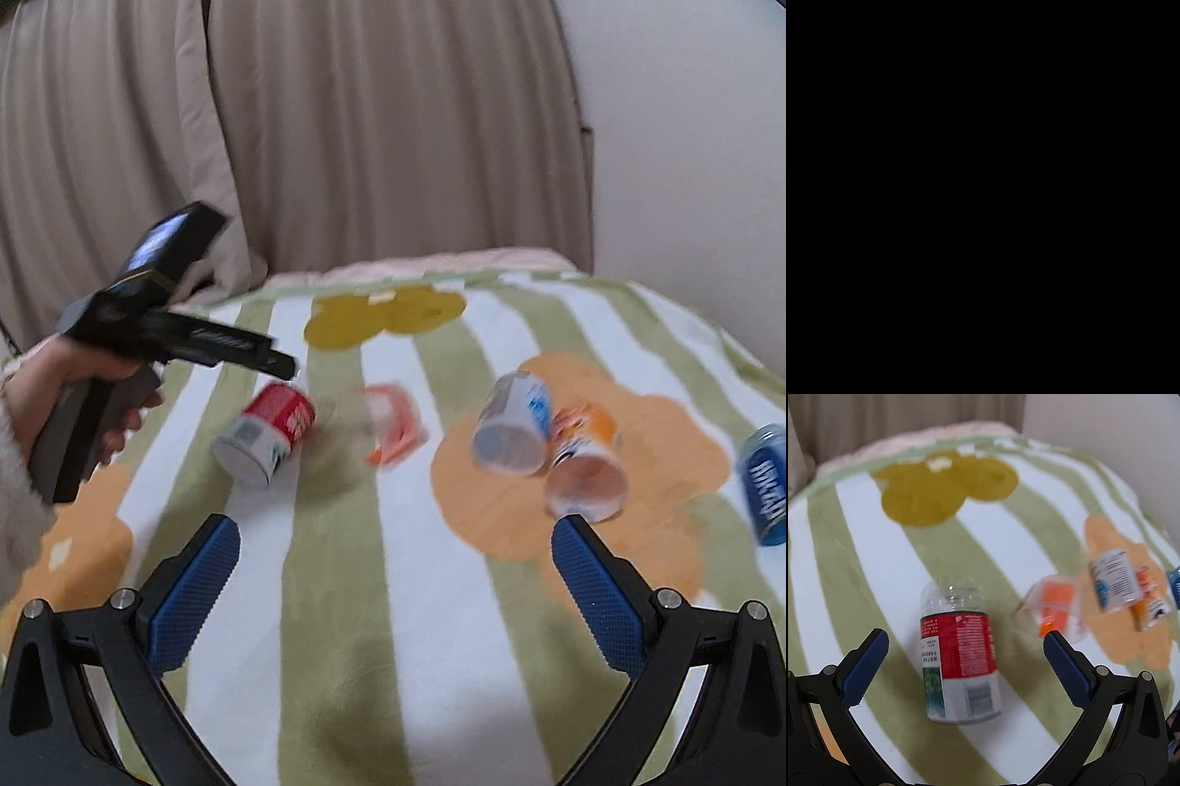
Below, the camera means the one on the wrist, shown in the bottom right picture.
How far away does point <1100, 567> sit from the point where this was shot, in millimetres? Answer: Approx. 219 mm
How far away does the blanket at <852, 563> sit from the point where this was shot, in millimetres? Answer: Approx. 201 mm
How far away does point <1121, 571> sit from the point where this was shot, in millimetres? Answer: Approx. 197 mm
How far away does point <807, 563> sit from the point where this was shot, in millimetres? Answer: Approx. 192 mm
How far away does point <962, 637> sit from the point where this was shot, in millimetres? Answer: Approx. 145 mm
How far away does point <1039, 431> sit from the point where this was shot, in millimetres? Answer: Approx. 586 mm
